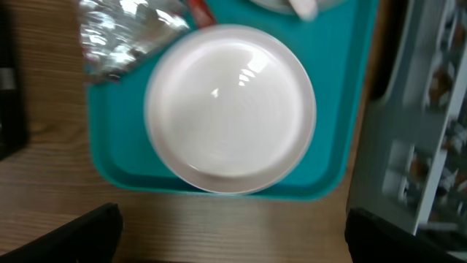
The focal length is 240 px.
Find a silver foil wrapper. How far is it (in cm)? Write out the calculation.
Pixel: (130, 28)
Edges: (81, 41), (179, 34)
Size in pixels = √((179 − 81)² + (41 − 34)²) = 98 px
Actual size ≈ 9.4 cm
Depth = focal length × actual size ÷ size in pixels = 240 × 9.4 ÷ 98 = 23.0 cm
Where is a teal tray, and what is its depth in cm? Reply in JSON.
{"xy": [328, 41], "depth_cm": 26.7}
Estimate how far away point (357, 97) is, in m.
0.27
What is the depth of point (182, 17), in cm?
24.3
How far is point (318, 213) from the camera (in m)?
0.32
